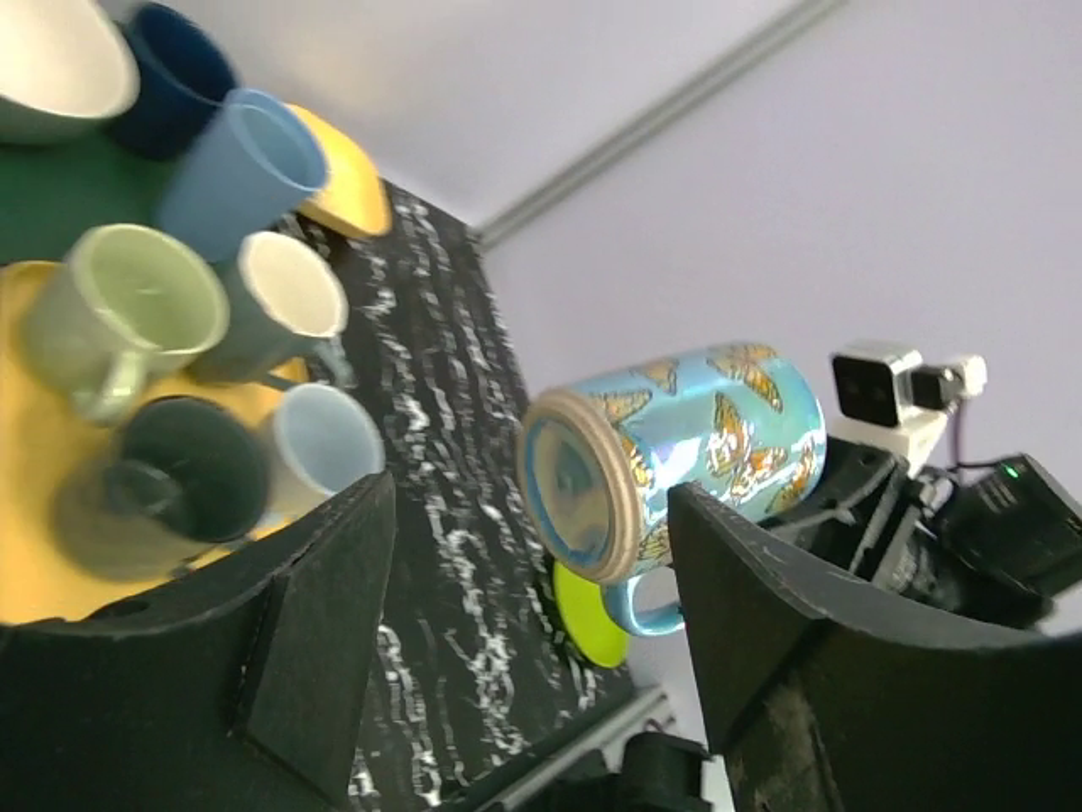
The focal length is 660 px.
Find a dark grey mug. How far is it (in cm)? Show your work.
Position in the image: (288, 296)
Opposite edges: (271, 385), (276, 233)
Apparent size = sqrt((276 - 271)**2 + (385 - 233)**2) = 152 px
Real size ~ 11.3 cm
Depth = focal length * real size / apparent size = 660 * 11.3 / 152 = 49.1 cm
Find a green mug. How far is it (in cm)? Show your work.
Position in the image: (132, 305)
Opposite edges: (51, 387), (189, 249)
Apparent size = sqrt((189 - 51)**2 + (387 - 249)**2) = 195 px
Real size ~ 11.6 cm
Depth = focal length * real size / apparent size = 660 * 11.6 / 195 = 39.3 cm
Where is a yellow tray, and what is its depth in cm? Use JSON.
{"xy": [46, 440], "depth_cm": 38.5}
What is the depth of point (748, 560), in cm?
9.6
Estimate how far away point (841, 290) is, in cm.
80.1
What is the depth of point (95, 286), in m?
0.402
